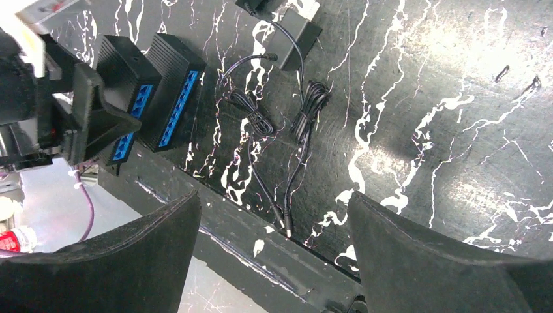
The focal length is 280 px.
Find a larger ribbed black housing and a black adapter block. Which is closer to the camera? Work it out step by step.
Larger ribbed black housing: pixel (177, 63), depth ~ 32.6 cm
Black adapter block: pixel (304, 30), depth ~ 24.6 cm
Comparison: 24.6 < 32.6
Closer: black adapter block
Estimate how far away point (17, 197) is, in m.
0.707
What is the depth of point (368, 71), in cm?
25.8
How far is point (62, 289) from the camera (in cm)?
5.3
